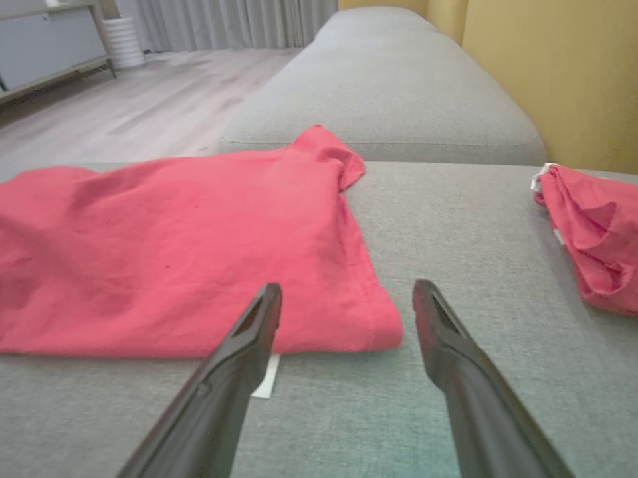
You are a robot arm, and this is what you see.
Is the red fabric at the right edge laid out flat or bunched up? It is bunched up.
The spot at pixel (41,382) — depth? 16.4 centimeters
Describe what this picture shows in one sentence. Two dark gripper fingers point toward a red cloth lying on a grey upholstered surface, with another bundle of red fabric to the right and a room with a pale floor behind.
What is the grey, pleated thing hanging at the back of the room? It looks like a curtain.
In terms of distance from the camera, by what margin does the point located at (615,85) exceed the spot at pixel (264,445)? 27.0 centimeters
